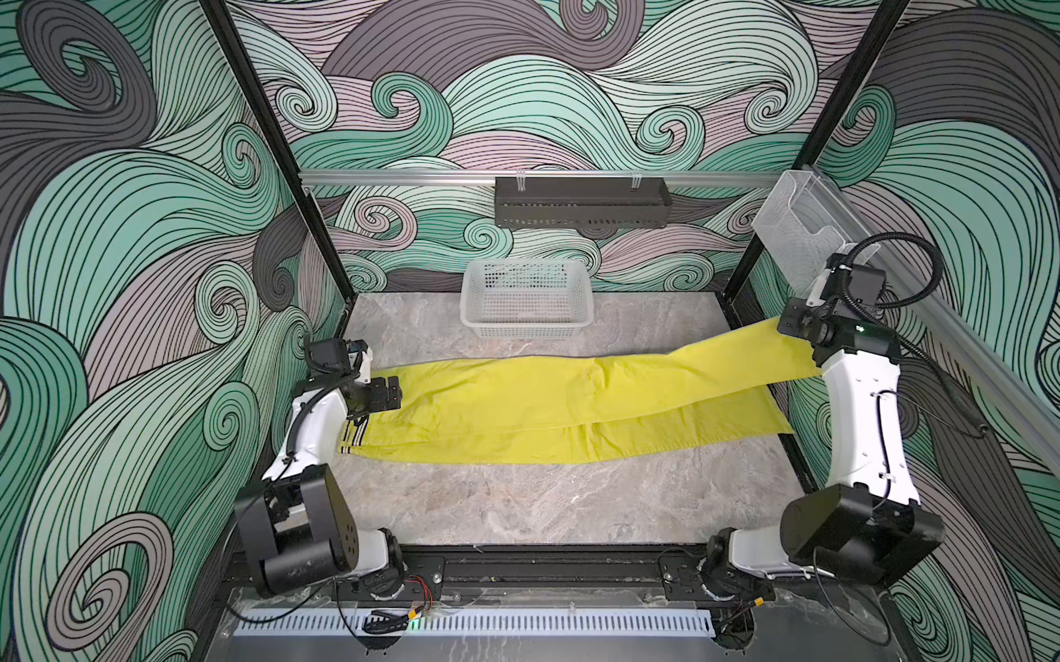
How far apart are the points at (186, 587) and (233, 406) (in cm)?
30.3
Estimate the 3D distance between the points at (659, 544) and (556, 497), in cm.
22.5
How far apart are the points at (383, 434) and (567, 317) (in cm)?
58.3
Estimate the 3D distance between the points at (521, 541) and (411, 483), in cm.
26.7
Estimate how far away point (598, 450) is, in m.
0.906
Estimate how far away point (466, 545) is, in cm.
79.6
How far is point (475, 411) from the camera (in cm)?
96.6
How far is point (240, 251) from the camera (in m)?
0.810
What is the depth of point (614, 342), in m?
1.120
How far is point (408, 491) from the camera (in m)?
0.858
